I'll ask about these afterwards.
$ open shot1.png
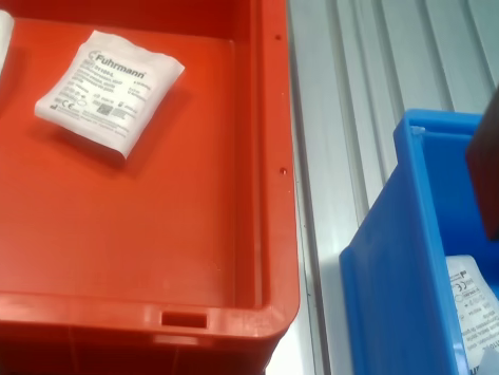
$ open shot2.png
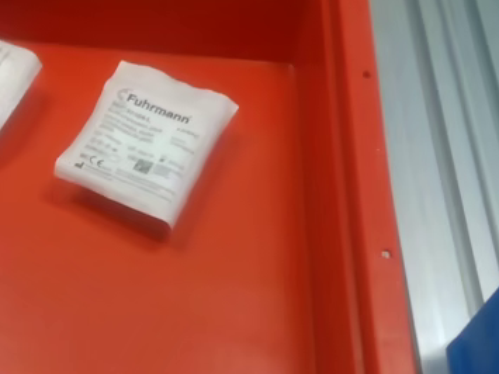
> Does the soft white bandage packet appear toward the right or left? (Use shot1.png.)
left
